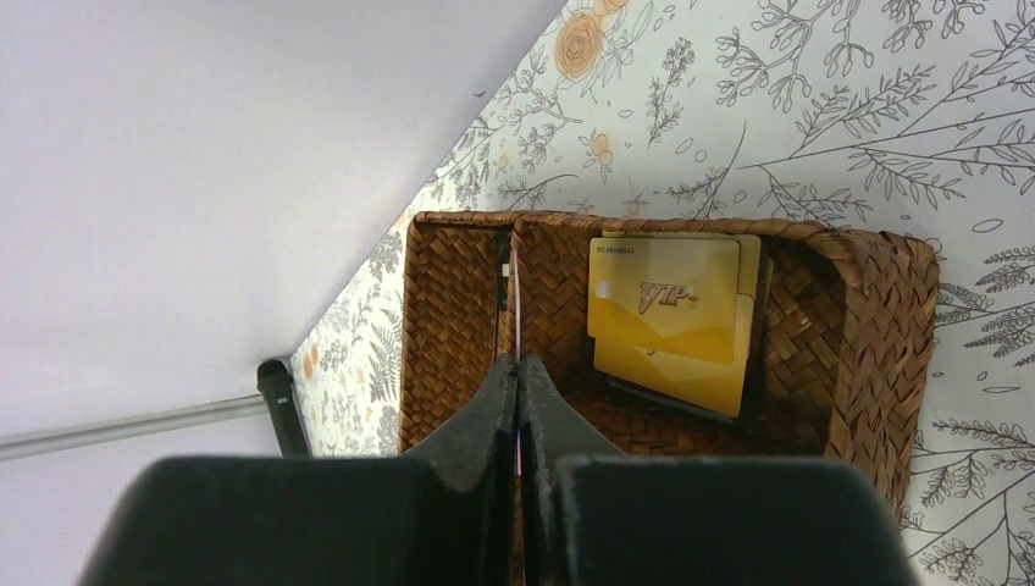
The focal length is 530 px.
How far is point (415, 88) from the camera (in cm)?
36.5
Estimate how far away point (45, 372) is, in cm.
59.2
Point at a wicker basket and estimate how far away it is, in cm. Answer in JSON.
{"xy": [850, 310], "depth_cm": 14.2}
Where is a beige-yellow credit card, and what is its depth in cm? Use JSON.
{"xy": [663, 280], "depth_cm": 25.1}
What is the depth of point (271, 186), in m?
0.41
